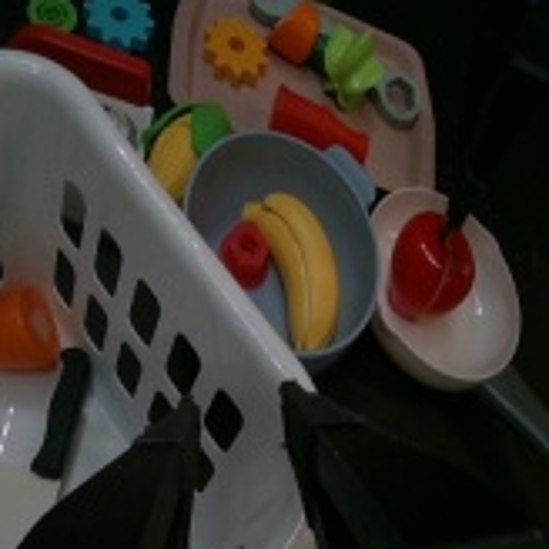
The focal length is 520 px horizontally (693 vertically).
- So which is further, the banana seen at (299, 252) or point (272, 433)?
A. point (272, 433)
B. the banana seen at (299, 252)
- B. the banana seen at (299, 252)
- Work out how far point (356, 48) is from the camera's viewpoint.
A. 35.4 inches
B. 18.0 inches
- B. 18.0 inches
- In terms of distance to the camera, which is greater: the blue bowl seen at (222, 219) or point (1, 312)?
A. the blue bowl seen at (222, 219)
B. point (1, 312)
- A. the blue bowl seen at (222, 219)
